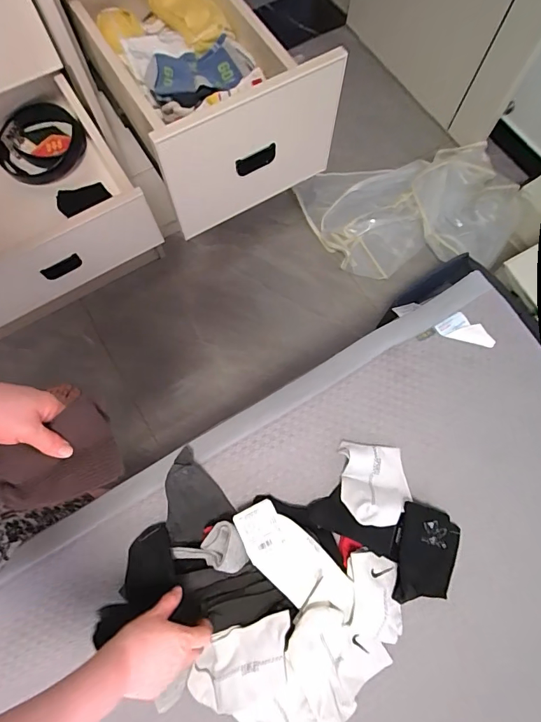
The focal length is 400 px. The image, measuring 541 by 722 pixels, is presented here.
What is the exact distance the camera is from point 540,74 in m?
1.19

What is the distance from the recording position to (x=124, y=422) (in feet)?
3.97

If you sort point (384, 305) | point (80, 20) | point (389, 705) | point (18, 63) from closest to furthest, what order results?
point (389, 705) → point (80, 20) → point (18, 63) → point (384, 305)

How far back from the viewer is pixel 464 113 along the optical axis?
1363 millimetres

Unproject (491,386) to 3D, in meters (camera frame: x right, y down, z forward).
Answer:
(0.388, 0.044, 0.703)

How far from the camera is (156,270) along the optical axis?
1.30 metres

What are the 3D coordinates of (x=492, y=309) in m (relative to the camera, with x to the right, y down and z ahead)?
(0.395, -0.091, 0.715)

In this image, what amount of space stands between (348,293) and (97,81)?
855 millimetres

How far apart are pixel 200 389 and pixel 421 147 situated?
1092 mm

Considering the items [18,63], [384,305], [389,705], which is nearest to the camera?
[389,705]

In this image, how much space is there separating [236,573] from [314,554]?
11.6cm

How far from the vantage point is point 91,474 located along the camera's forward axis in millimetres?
432

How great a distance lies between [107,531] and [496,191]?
147.8 cm

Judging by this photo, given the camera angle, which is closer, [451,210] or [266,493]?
[266,493]

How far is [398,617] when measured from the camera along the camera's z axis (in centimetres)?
59.3

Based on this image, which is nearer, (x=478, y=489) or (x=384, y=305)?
(x=478, y=489)

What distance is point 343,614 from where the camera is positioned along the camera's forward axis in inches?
22.72

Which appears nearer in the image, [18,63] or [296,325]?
[18,63]

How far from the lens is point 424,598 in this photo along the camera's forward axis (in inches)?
24.60

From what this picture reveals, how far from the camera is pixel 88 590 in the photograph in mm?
617

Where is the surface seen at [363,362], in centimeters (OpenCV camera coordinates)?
(16.5, 0.3, 71.3)

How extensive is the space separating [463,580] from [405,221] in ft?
3.46

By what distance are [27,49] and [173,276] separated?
25.52 inches
